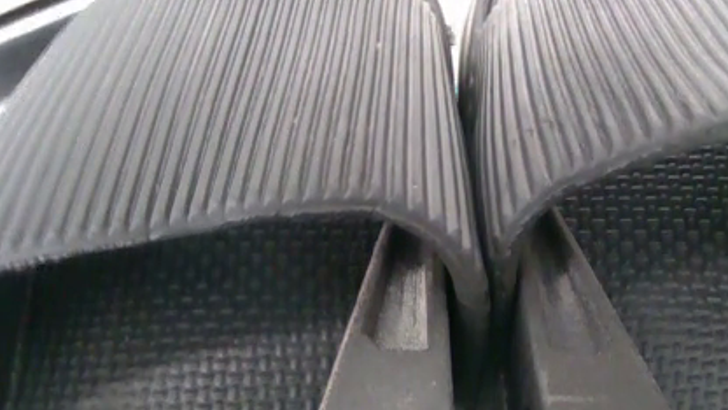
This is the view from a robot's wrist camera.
<question>Camera distance of the point at (319, 270)?
A: 30 mm B: 57 mm C: 111 mm D: 15 mm</question>
<answer>C</answer>
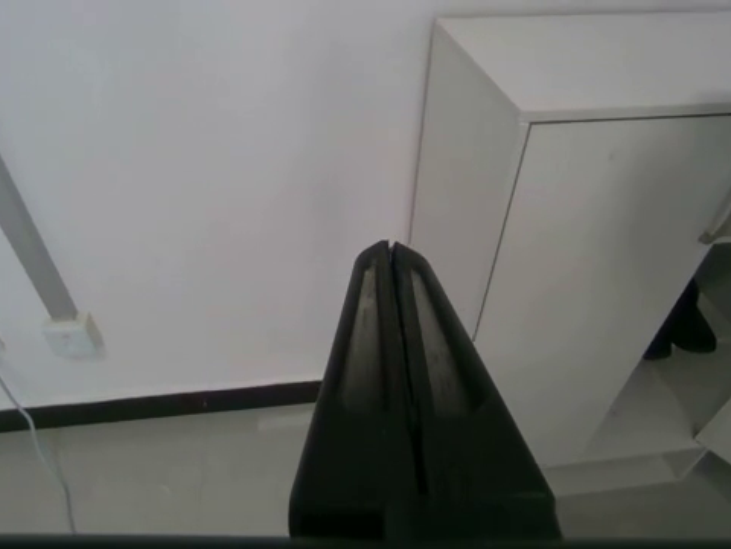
<question>Camera distance of the slim handle seen at (730, 202)?
A: 476 mm B: 321 mm</question>
<answer>A</answer>
